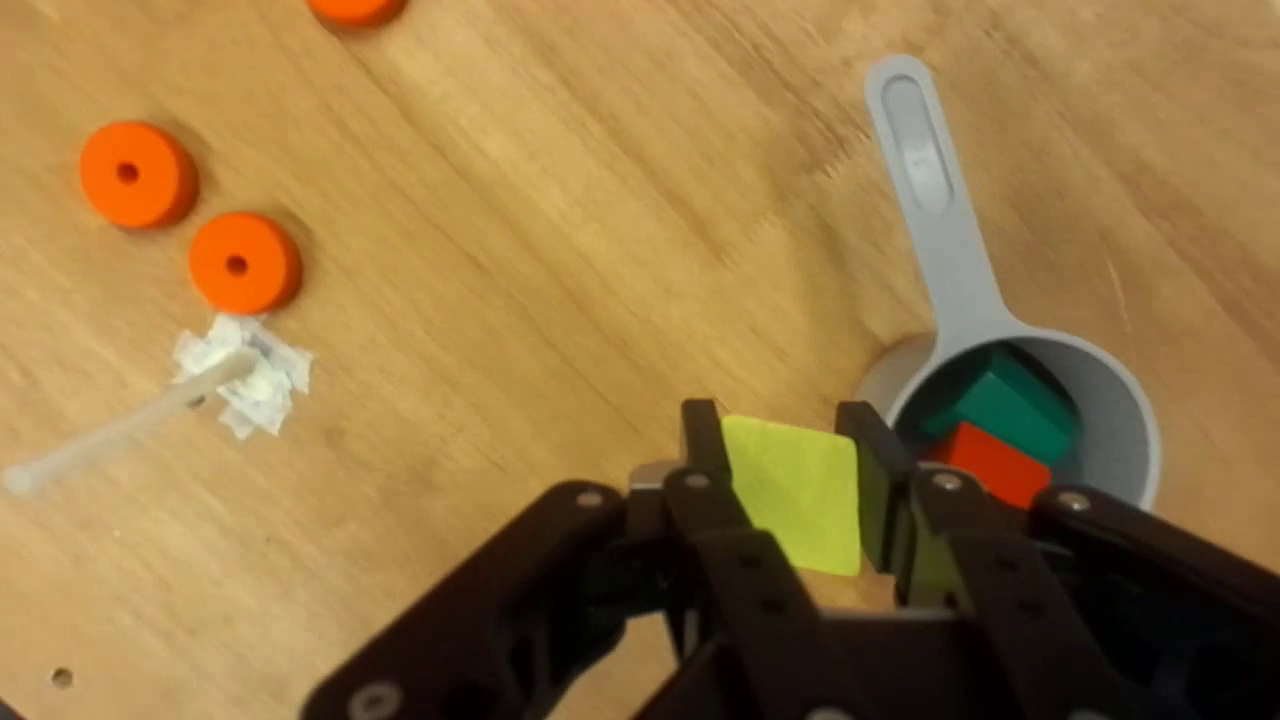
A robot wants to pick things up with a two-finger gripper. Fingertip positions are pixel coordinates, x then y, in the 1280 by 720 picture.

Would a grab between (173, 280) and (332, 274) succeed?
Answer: Yes

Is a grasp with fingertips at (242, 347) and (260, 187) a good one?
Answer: No

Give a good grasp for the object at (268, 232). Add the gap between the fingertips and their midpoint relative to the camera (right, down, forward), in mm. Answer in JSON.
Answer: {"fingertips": [[170, 270], [332, 267]], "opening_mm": 59, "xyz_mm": [-143, -35, 267]}

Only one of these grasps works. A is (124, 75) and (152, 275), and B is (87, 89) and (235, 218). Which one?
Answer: A

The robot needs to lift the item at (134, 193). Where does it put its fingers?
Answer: [[143, 257], [149, 92]]

